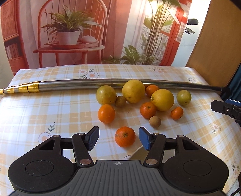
I'm wondering whether the mandarin seen at (125, 136) is less wide than 2 cm. no
Looking at this photo, is the mandarin seen at (125, 136) or the long metal telescopic pole seen at (90, 85) farther from where the picture was taken? the long metal telescopic pole
What's the camera's distance to the checked tablecloth seen at (45, 105)? about 23.5 cm
